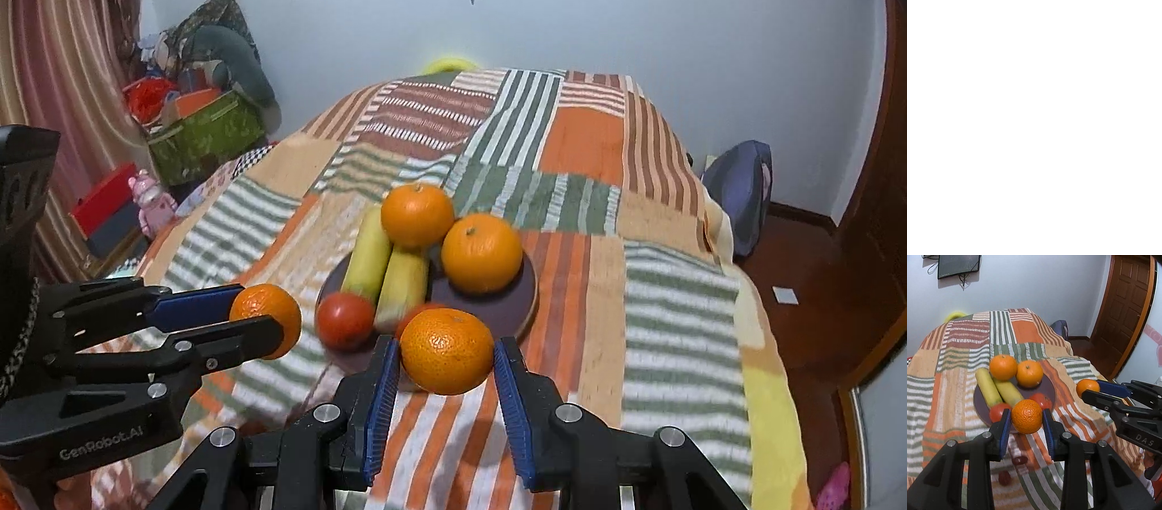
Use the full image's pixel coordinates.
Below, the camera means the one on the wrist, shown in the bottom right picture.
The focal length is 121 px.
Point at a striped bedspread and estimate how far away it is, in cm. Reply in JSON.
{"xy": [952, 377], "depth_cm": 29.0}
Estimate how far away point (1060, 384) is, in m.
0.316
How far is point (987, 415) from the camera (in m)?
0.236
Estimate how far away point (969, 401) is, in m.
0.260
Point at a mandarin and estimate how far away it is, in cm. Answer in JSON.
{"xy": [1026, 416], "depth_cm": 11.1}
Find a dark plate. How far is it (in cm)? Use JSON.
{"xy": [1052, 390], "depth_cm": 28.7}
